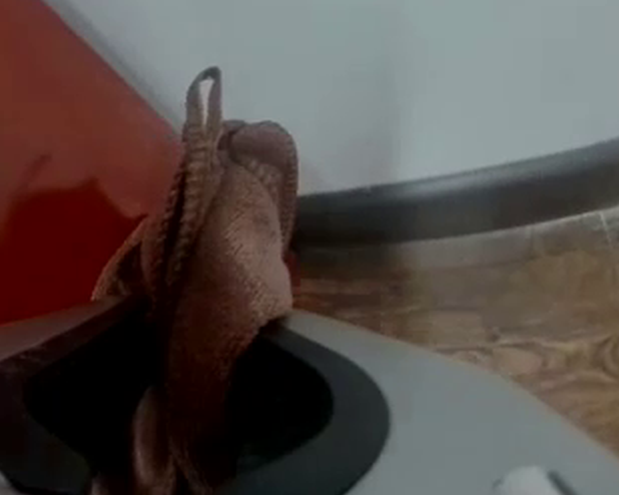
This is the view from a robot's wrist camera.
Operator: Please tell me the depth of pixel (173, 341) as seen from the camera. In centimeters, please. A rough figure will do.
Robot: Approximately 10 cm.
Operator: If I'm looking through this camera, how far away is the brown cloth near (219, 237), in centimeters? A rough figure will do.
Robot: Approximately 10 cm.
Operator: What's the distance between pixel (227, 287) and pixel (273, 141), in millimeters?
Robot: Approximately 55 mm.
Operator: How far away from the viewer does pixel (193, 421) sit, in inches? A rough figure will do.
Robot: Approximately 4 in.
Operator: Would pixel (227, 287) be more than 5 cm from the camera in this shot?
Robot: Yes.
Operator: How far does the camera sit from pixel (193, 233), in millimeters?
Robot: Approximately 92 mm.
